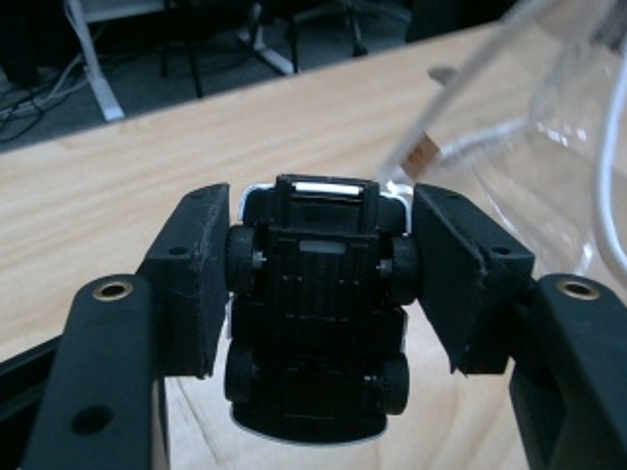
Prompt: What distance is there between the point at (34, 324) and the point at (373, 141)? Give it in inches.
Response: They're about 11.5 inches apart.

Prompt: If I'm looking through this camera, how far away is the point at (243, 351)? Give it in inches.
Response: About 4.1 inches.

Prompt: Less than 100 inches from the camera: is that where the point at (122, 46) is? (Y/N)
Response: Y

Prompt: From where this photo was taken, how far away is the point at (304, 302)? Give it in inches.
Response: That's 4.0 inches.

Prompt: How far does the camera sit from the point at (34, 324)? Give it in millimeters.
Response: The point at (34, 324) sits about 234 millimeters away.

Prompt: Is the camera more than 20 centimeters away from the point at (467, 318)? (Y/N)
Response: N

